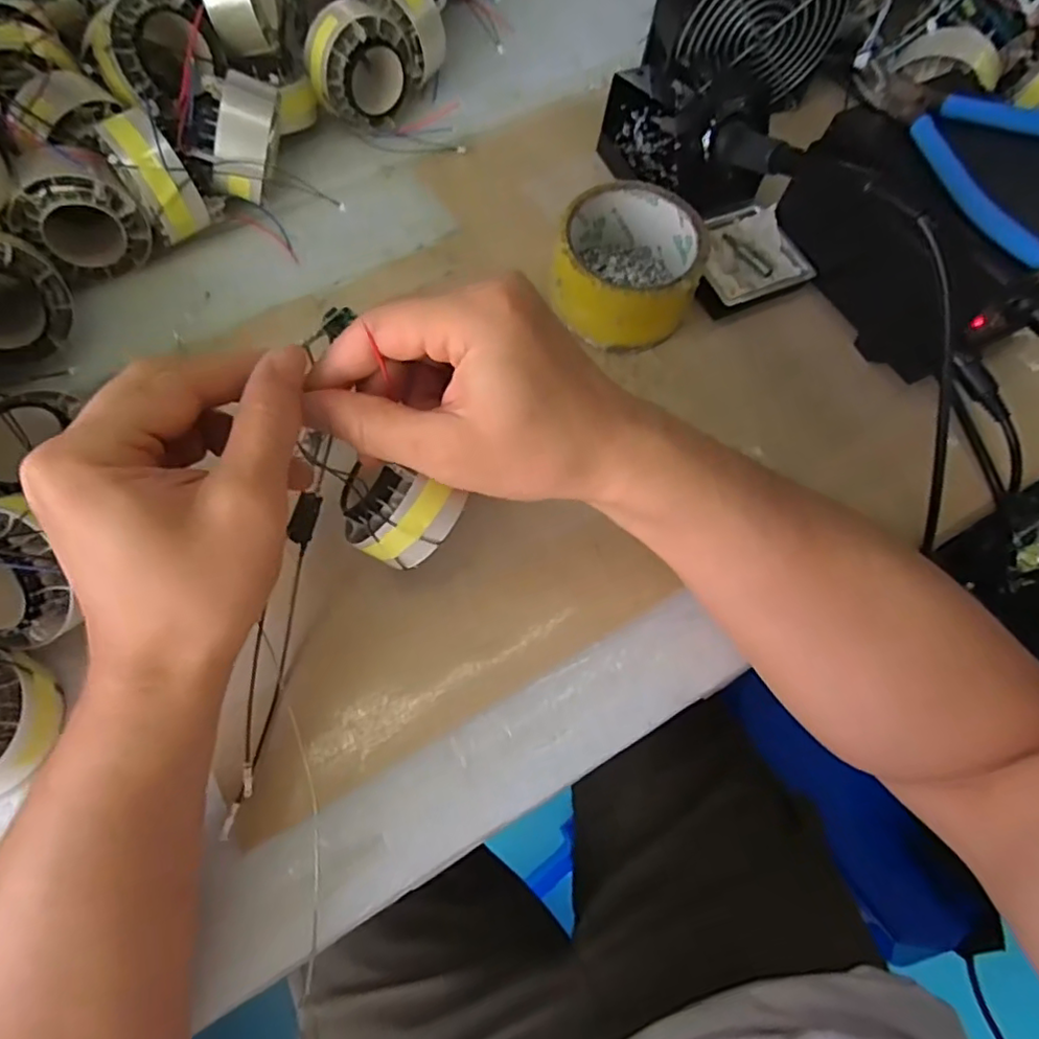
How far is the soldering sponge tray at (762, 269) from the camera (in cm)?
39.7
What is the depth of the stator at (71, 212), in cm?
35.3
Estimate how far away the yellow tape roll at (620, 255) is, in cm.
37.3
